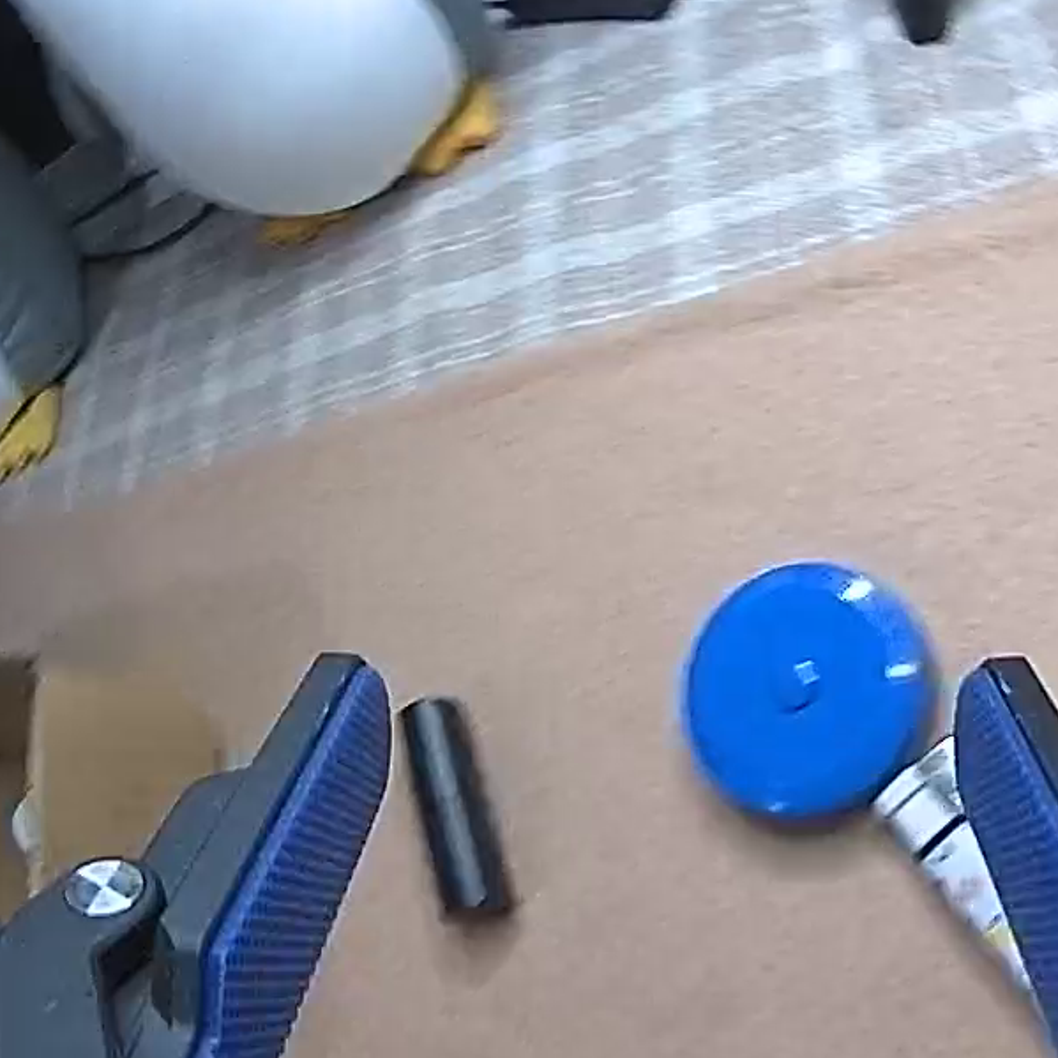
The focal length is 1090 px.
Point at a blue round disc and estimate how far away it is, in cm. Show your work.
Pixel: (804, 684)
Edge pixels: (808, 562), (808, 818)
Apparent span = 818 - 562 = 256 px
True span ≈ 5.0 cm
Distance = focal length × true span / apparent span = 1090 × 5.0 / 256 = 21.3 cm
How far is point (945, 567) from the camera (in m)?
0.21
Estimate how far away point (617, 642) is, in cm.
24.5
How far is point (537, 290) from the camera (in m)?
0.31
